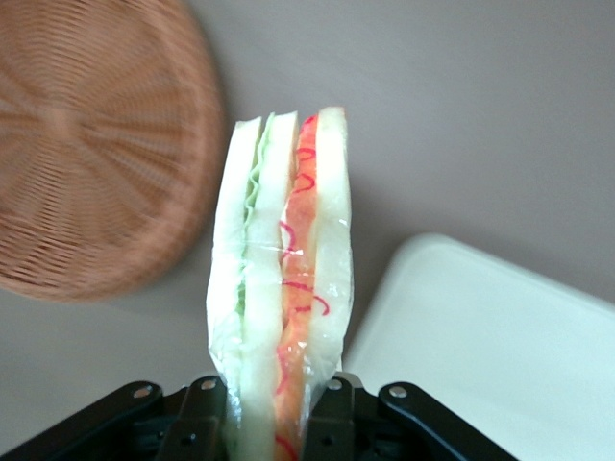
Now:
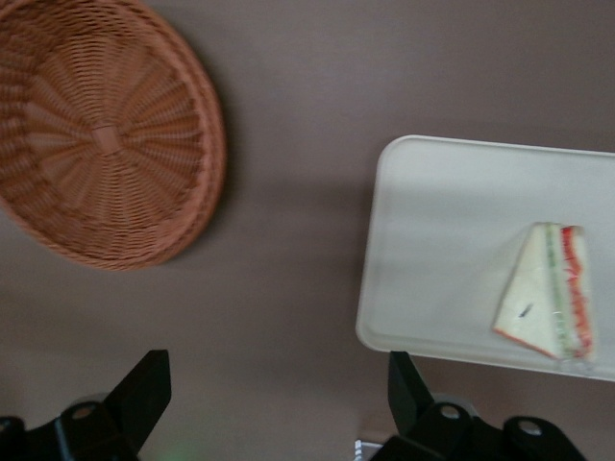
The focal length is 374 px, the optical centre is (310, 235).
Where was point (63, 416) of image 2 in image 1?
on the gripper
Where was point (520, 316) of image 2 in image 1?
out of view
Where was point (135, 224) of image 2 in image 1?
[68, 237]
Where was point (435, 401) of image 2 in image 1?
on the gripper
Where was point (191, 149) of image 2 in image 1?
[169, 169]
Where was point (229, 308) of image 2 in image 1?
[159, 369]
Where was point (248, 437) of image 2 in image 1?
out of view
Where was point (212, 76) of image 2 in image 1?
[224, 88]
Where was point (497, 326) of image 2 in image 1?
out of view
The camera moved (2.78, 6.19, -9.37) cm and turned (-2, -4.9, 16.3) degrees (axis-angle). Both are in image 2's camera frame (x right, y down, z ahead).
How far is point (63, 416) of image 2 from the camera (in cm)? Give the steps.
Match in image 1: it moves with the camera, so can't triangulate
Estimated depth ≈ 10.2 cm
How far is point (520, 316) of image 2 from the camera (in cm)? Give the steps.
Match in image 1: out of view, so can't triangulate
Estimated depth ≈ 44.5 cm
